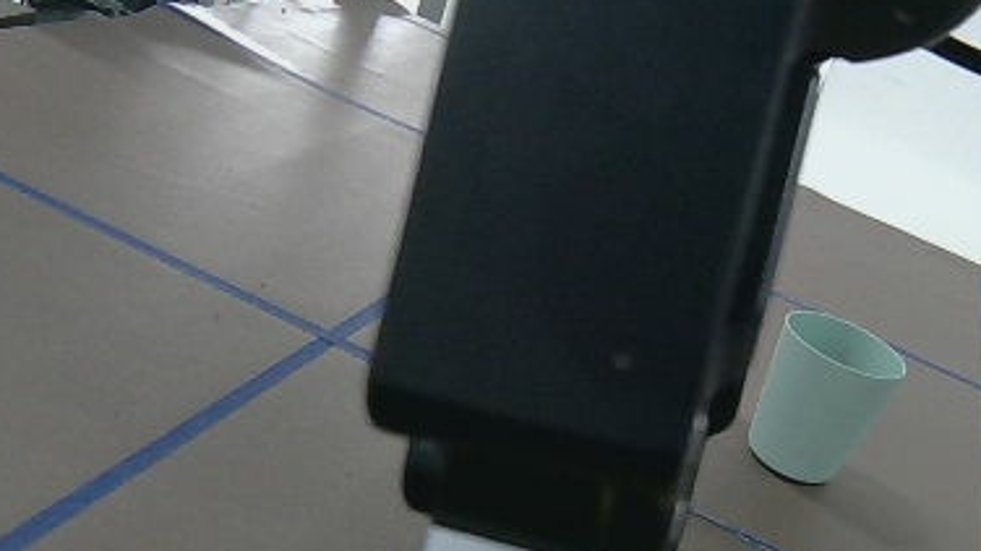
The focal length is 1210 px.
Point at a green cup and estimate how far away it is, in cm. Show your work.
Position in the image: (836, 374)
Edges: (764, 382), (876, 419)
Size in pixels = sqrt((876 - 764)^2 + (419 - 382)^2) = 118 px
Actual size: about 6.9 cm
Distance = focal length * actual size / size in pixels = 1210 * 6.9 / 118 = 70.8 cm
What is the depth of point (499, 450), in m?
0.099
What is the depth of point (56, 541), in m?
0.467
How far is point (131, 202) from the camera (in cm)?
74.3
